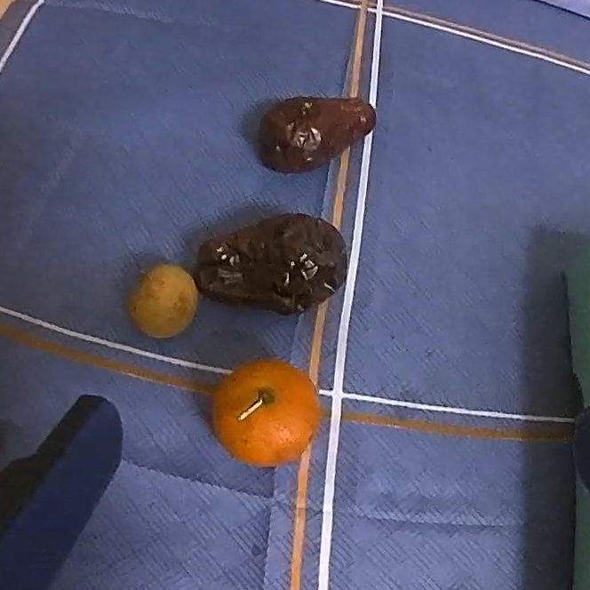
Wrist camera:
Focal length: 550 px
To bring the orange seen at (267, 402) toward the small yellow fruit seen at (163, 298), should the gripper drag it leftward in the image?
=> yes
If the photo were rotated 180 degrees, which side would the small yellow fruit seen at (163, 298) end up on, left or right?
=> right
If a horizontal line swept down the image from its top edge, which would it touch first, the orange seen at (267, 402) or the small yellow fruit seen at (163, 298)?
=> the small yellow fruit
